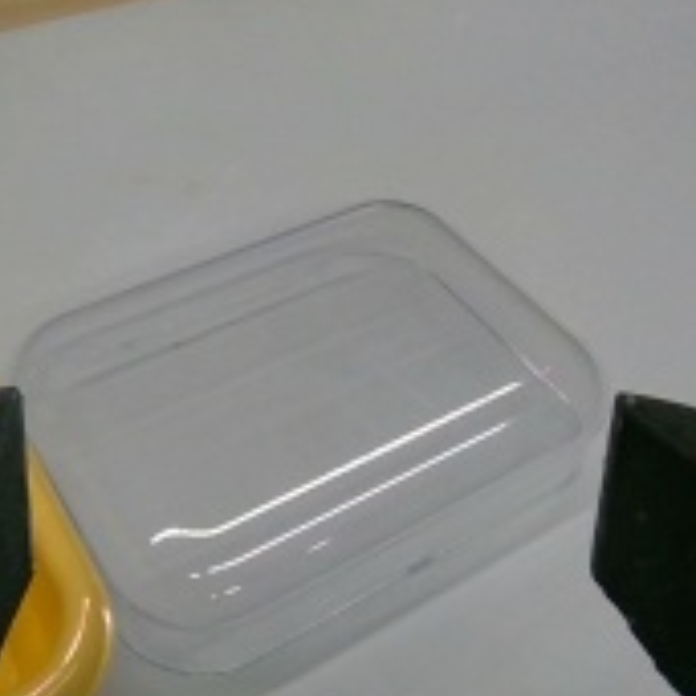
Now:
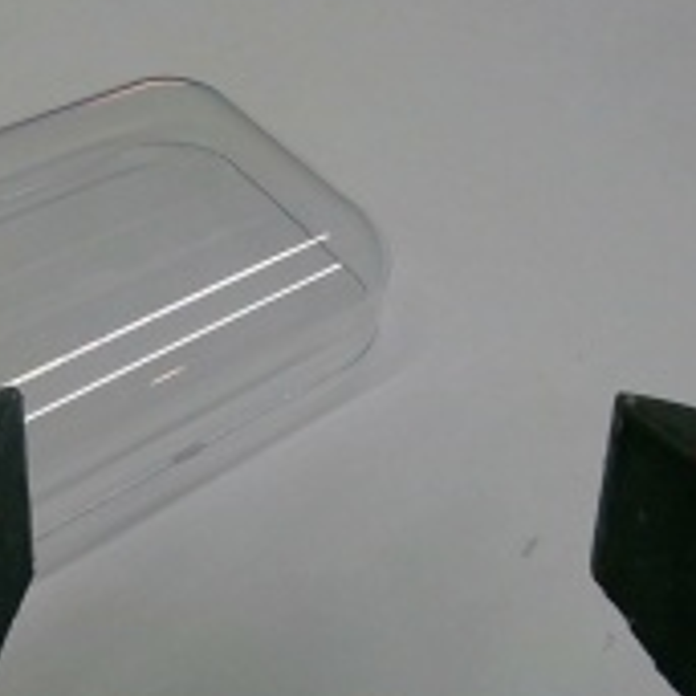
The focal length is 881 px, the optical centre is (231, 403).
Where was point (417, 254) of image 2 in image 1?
[619, 377]
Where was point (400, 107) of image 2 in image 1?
[592, 226]
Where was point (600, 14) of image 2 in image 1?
out of view
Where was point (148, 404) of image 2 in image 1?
[380, 515]
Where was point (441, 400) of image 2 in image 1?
hidden
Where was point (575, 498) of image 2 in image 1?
out of view
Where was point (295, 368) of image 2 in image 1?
[512, 487]
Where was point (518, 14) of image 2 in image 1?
out of view
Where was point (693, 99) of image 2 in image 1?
out of view
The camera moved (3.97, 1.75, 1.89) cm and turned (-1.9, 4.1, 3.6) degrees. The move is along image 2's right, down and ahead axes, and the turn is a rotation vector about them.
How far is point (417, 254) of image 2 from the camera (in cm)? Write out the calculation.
In image 1: (619, 377)
Lens distortion: small
With the camera's turn undone = (619, 377) rotated by (1.9, -4.1, -3.6) degrees = (543, 327)
Disparity in x = 543 - 417 = 126 px
Pixels from centre = 543 - 231 = 312 px
Depth = (focal length × move right - pixels from centre × move ahead) / disparity = (881 × 3.97 - 312 × 1.89) / 126 = (3497.57 - 589.68) / 126 = 2907.89 / 126 = 23.1 cm
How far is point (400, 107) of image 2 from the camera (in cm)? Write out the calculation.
In image 1: (592, 226)
Lens distortion: small
With the camera's turn undone = (592, 226) rotated by (1.9, -4.1, -3.6) degrees = (510, 180)
Disparity in x = 510 - 400 = 110 px
Pixels from centre = 510 - 231 = 279 px
Depth = (focal length × move right - pixels from centre × move ahead) / disparity = (881 × 3.97 - 279 × 1.89) / 110 = (3497.57 - 527.31) / 110 = 2970.26 / 110 = 27.0 cm
